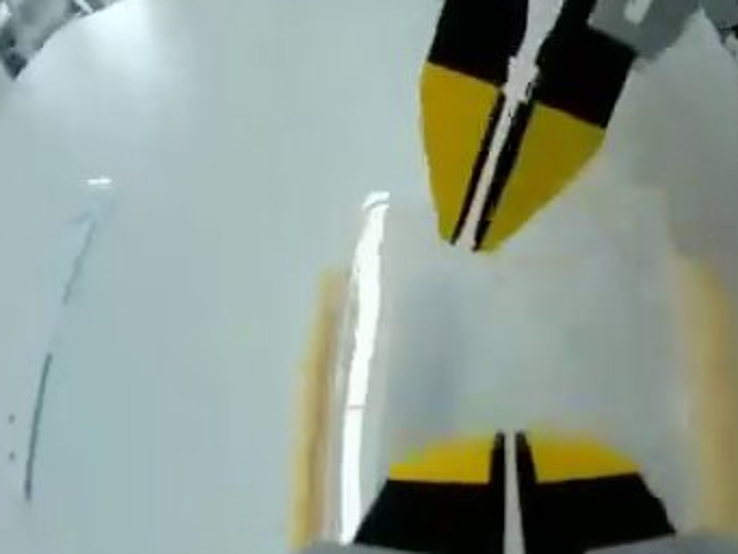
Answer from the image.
The surface at (537, 143) is at a depth of 0.104 metres.
The camera is separated from the surface at (185, 87) by 0.418 metres.
The surface at (219, 466) lies at roughly 0.234 metres from the camera.
From the lens, the surface at (496, 122) is about 0.110 metres away.
Relative to the camera, the surface at (446, 195) sits at a depth of 0.119 metres.
distance from the surface at (174, 366) to the surface at (446, 195) is roughly 0.227 metres
